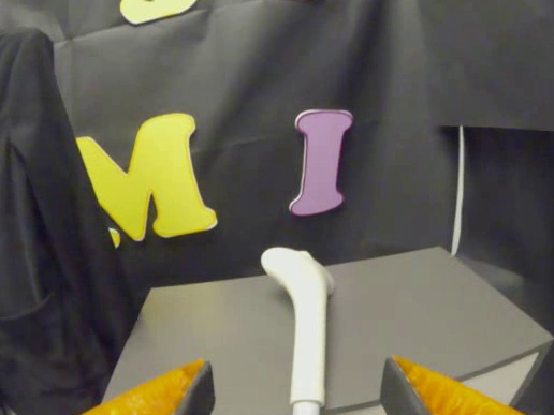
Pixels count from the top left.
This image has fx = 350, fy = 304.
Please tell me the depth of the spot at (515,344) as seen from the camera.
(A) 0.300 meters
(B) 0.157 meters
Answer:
(A) 0.300 meters
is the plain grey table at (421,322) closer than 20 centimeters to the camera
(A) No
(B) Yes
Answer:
(A) No
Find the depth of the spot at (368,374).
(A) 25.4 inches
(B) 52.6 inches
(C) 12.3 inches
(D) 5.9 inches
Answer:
(C) 12.3 inches
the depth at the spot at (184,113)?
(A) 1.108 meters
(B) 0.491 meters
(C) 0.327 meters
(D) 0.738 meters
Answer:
(D) 0.738 meters
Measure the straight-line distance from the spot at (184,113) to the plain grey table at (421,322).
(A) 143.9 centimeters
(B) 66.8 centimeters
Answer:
(B) 66.8 centimeters
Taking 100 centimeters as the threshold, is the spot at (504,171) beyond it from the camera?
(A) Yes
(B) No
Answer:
(B) No
